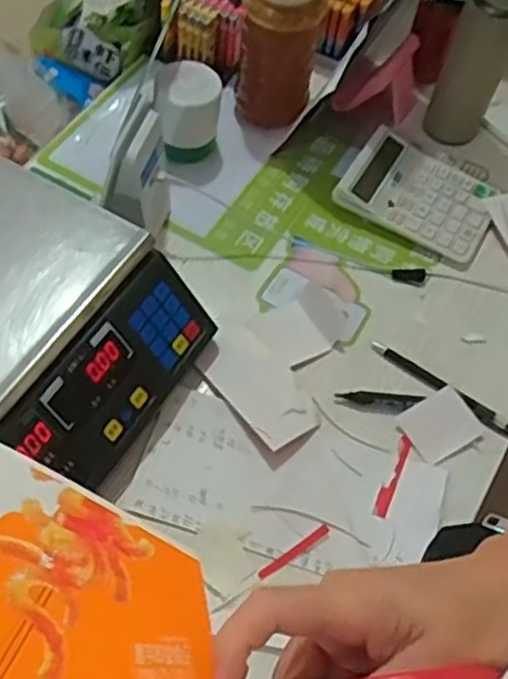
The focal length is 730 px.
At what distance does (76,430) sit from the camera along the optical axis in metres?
0.584

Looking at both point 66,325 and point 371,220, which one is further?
point 371,220

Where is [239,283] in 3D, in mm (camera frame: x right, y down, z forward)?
(-16, -57, 760)

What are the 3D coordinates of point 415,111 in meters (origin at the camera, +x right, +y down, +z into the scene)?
(0.193, -0.274, 0.911)

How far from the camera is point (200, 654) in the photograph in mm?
275

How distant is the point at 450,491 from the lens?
656 millimetres

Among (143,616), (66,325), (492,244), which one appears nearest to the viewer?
(143,616)

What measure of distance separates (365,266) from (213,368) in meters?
0.209

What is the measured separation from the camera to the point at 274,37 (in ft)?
2.555

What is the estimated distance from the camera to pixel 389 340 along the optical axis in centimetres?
73.7

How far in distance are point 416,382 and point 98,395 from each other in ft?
1.006

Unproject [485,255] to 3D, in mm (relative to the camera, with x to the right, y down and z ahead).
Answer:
(245, -88, 800)

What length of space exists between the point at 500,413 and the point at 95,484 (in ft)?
1.254

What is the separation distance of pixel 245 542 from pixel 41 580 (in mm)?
371

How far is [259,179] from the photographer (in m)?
0.850

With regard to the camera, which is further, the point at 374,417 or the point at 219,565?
the point at 374,417

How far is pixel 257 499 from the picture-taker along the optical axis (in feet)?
2.080

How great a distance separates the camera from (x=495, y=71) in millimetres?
992

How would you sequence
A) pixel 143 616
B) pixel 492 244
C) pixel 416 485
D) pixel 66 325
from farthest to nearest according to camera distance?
pixel 492 244
pixel 416 485
pixel 66 325
pixel 143 616

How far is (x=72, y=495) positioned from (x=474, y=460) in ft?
1.556

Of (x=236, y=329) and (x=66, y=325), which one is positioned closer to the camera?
(x=66, y=325)

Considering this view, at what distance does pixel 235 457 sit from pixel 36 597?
1.323ft

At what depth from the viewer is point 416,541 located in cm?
62.6
